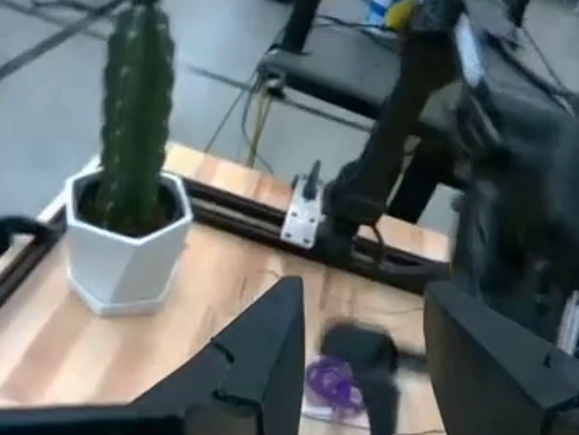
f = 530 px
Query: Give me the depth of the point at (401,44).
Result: I'd say 21.7 inches.
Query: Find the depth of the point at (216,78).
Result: Somewhere near 116.1 inches.
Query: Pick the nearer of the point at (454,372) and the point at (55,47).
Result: Pretty sure it's the point at (454,372).
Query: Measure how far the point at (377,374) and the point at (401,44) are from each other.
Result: Approximately 14.5 inches.
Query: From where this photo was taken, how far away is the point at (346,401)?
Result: It's 25.0 inches away.
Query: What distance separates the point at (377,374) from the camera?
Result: Estimated at 12.7 inches.
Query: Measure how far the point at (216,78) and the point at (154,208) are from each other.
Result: roughly 97.8 inches
